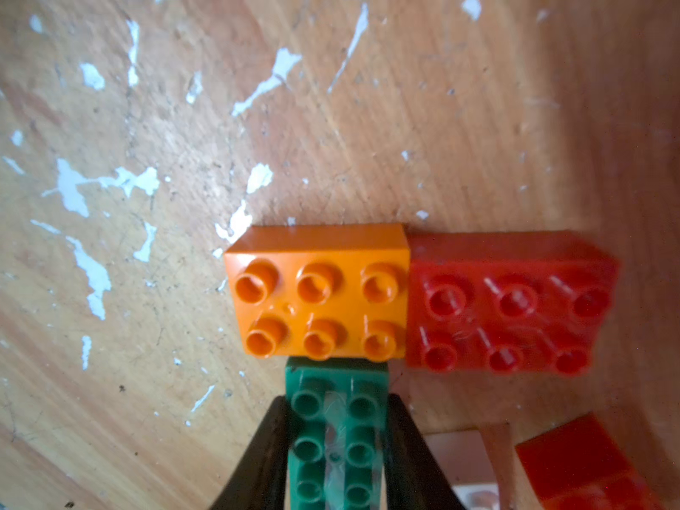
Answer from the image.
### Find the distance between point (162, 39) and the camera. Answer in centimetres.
~7.3 centimetres

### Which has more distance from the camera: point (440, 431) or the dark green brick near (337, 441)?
point (440, 431)

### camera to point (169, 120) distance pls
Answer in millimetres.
~81 millimetres

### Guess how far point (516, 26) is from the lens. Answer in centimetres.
~6.6 centimetres

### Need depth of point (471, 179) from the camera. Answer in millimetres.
~80 millimetres

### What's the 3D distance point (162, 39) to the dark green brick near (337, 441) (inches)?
~4.5 inches

